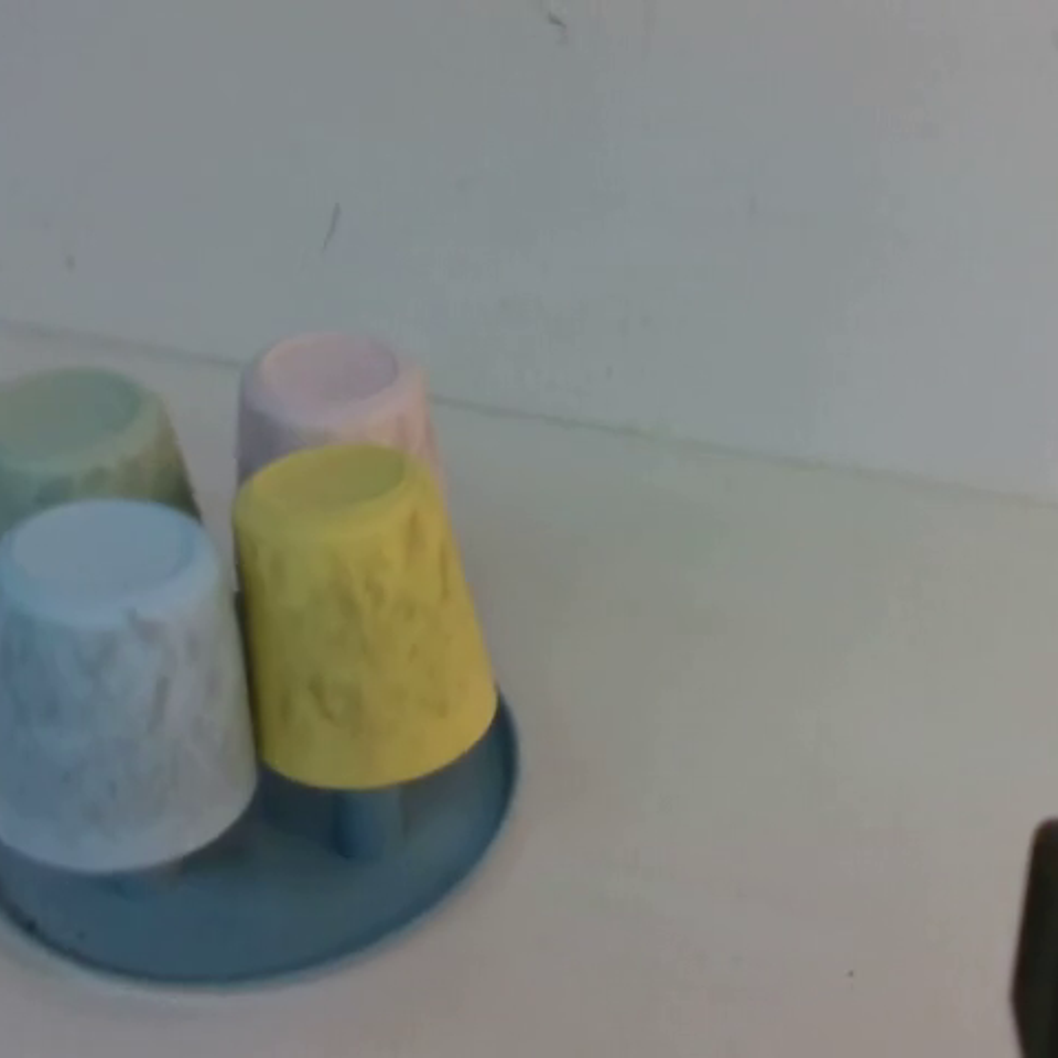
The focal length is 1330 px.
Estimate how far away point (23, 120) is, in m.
0.640
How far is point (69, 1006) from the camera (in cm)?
39.7
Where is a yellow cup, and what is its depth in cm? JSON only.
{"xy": [369, 660], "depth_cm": 38.0}
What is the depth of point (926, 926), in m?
0.451
